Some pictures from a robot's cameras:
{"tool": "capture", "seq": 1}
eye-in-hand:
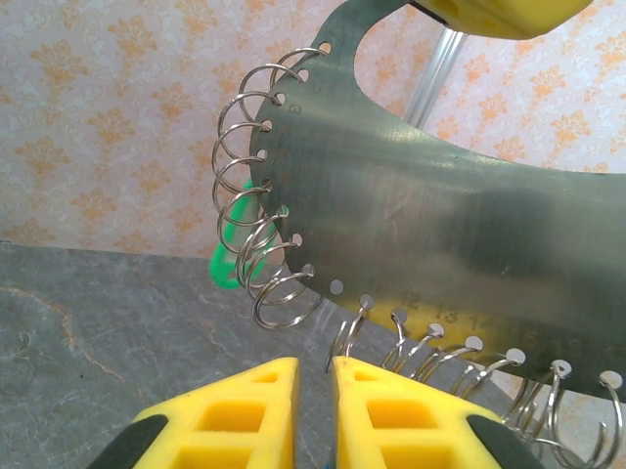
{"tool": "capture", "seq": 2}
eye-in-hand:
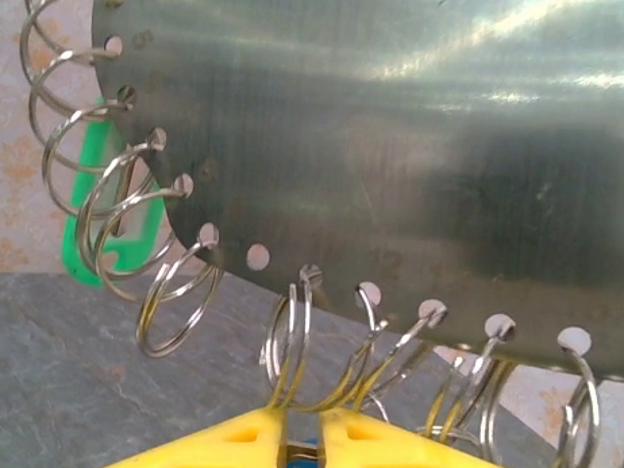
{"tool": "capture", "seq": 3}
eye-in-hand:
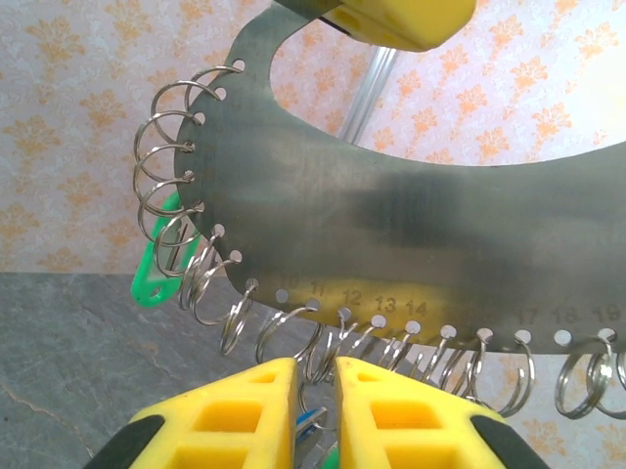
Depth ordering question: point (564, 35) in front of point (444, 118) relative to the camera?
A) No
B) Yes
B
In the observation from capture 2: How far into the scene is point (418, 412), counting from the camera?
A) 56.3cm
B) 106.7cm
A
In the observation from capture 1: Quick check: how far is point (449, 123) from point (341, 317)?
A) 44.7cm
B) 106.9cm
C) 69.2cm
A
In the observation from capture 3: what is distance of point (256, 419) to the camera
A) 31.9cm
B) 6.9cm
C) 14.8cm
B
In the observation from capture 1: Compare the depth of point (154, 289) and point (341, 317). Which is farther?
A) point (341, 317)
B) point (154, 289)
A
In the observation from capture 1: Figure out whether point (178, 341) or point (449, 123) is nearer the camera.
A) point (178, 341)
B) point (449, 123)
A
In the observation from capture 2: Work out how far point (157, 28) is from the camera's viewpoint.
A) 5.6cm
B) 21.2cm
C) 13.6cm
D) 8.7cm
D
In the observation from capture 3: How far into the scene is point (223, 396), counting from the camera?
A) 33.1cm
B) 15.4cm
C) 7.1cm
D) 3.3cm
C
